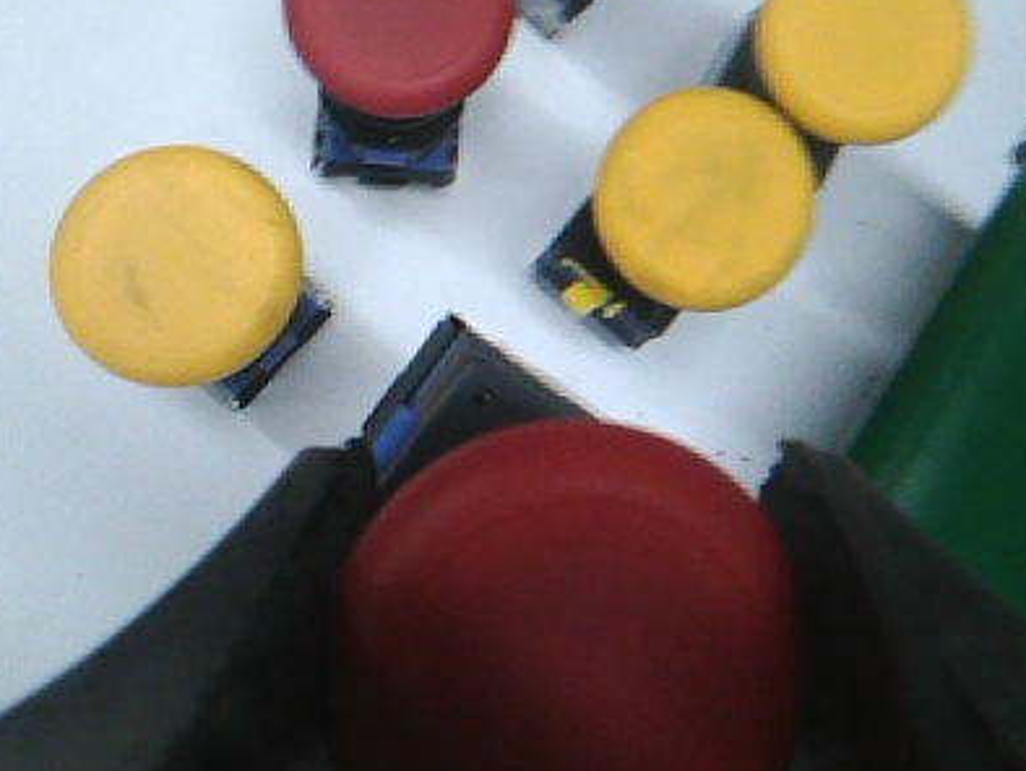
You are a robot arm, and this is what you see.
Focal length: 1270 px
[INFO] the yellow button @ (175, 251) observed depth: 20 cm.
[INFO] width of the yellow button @ (175, 251): 4 cm.
